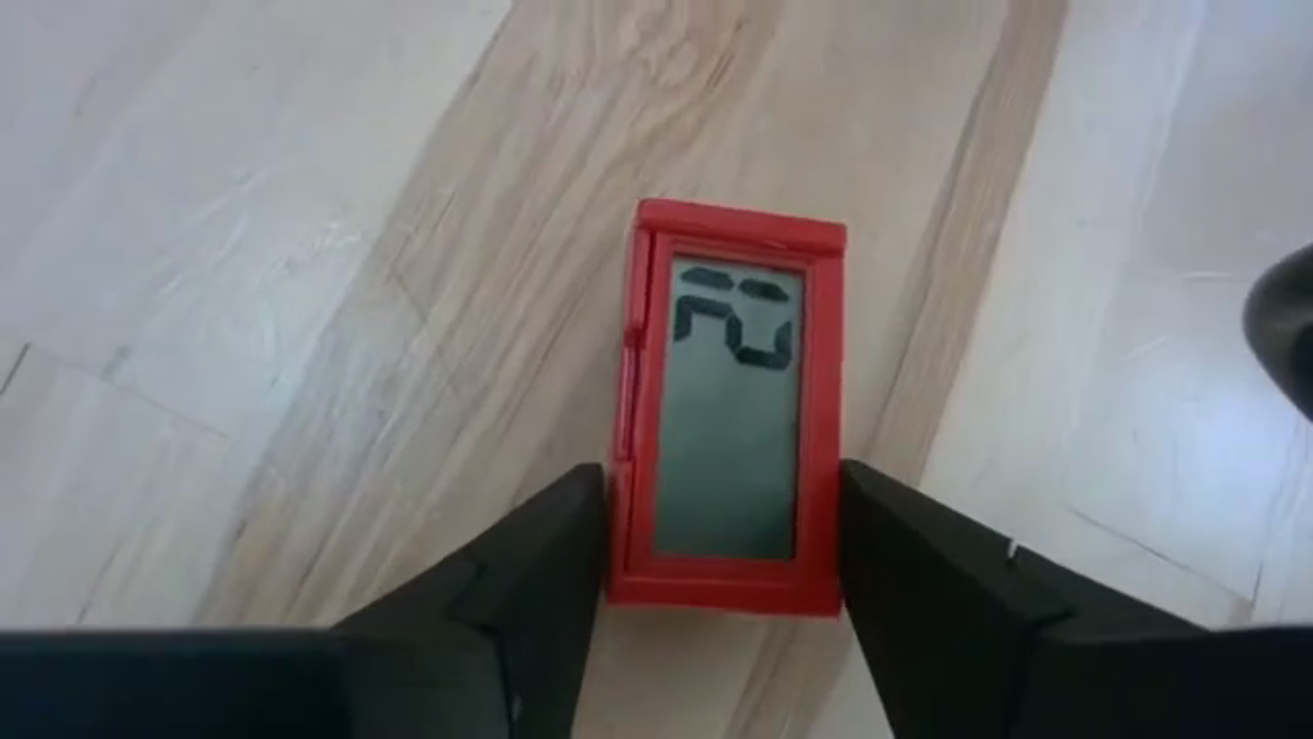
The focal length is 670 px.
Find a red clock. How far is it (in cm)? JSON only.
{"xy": [731, 356], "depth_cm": 9.9}
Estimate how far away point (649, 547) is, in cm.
9.2
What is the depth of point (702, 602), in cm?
9.0
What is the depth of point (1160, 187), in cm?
12.4
